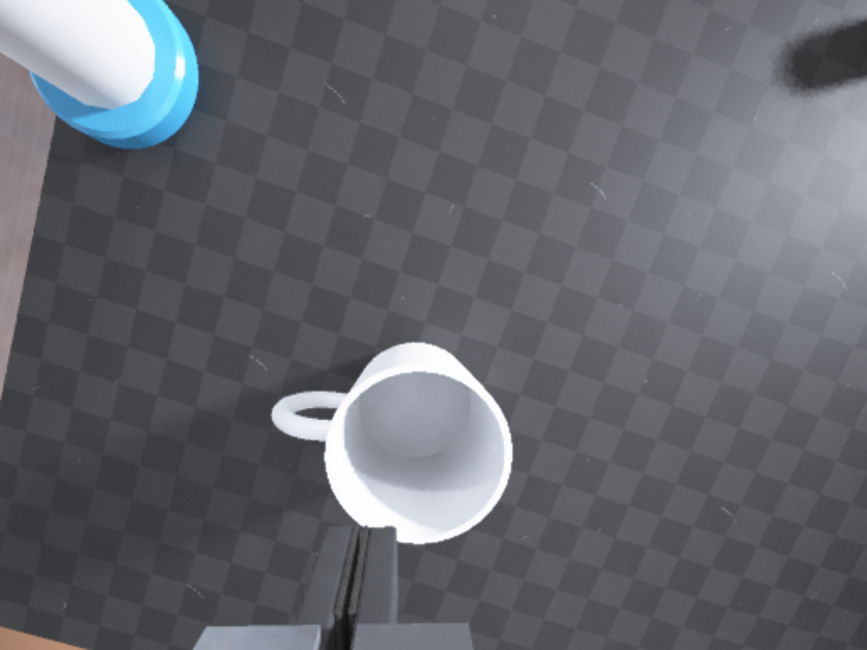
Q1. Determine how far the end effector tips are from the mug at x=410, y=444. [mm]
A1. 211 mm

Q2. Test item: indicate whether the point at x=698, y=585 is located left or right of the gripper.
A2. right

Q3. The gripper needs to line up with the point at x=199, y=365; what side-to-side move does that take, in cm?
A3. left by 13.1 cm

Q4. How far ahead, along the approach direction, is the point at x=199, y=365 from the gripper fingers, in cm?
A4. 21.1 cm

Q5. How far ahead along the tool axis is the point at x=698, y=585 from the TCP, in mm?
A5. 206 mm

